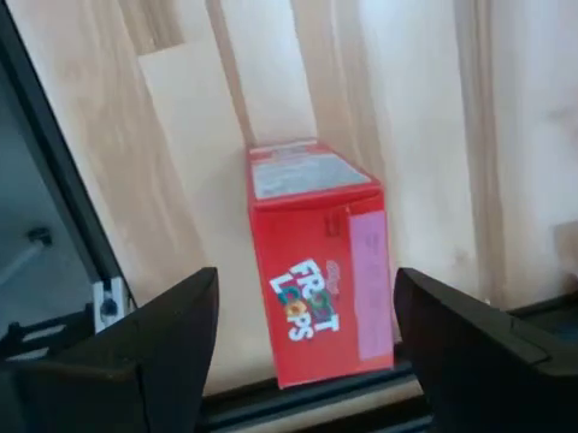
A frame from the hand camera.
left-right and up-down from the gripper's centerline to the red box at pixel (x=314, y=199): right: 0 cm; up: 2 cm
